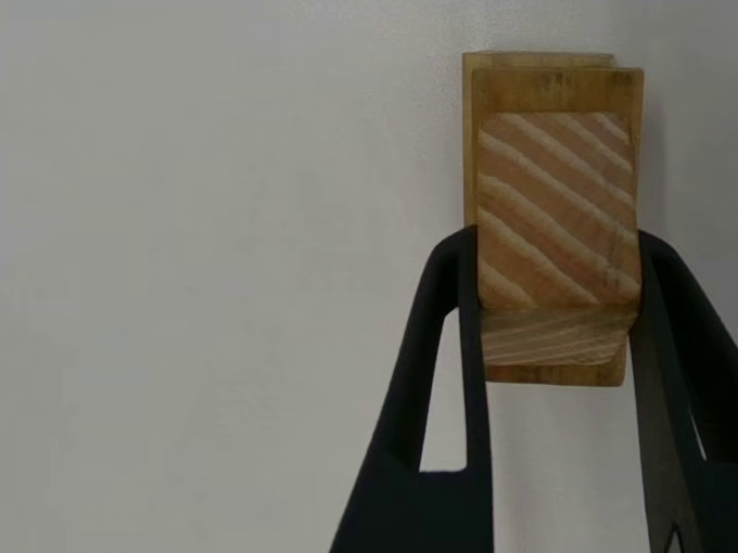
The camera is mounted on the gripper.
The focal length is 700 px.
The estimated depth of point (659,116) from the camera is 14.9 cm.
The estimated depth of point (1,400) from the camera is 23.4 cm.
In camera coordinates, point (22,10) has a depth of 18.8 cm.
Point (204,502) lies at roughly 22.5 cm from the camera.
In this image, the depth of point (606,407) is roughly 17.4 cm.
